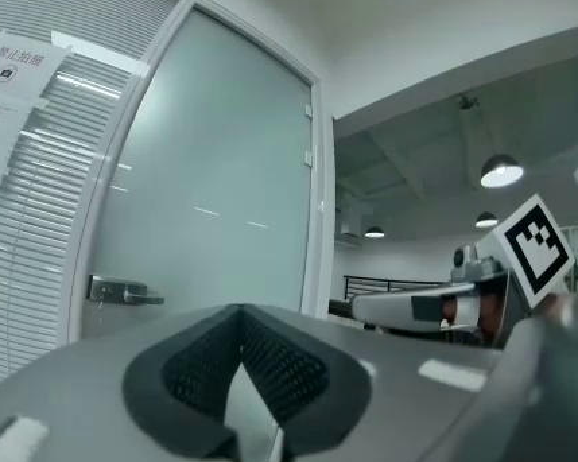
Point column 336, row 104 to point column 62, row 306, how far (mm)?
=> The distance is about 1357 millimeters.
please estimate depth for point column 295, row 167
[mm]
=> Looks like 800 millimeters.
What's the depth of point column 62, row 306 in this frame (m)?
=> Around 0.243 meters.
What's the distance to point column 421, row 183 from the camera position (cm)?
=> It's about 391.2 centimeters away.
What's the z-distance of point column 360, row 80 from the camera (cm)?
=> Roughly 93.5 centimeters.
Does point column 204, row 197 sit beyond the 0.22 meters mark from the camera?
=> Yes.
